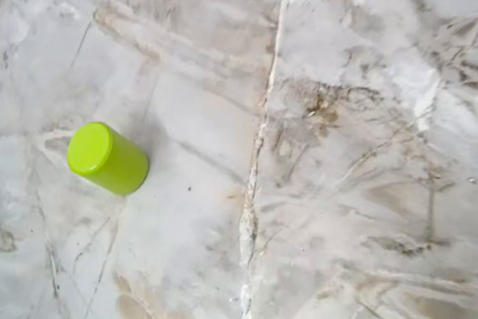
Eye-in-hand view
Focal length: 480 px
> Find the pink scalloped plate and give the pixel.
No pink scalloped plate in this image
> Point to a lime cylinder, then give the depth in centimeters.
(106, 159), 26 cm
